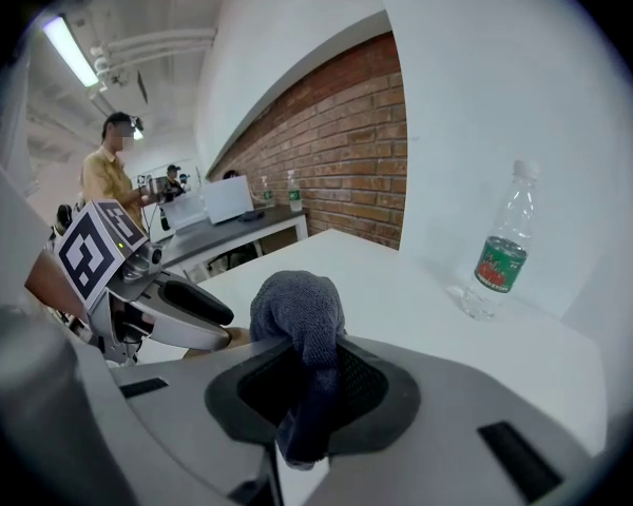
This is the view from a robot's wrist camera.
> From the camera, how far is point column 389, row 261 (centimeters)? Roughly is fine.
34 cm
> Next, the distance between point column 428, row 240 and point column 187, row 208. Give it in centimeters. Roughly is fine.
150 cm
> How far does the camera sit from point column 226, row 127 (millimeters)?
1104 mm
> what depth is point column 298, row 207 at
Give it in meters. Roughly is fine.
0.89 m
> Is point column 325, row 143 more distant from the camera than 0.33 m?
yes
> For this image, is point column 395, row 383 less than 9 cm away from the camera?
yes
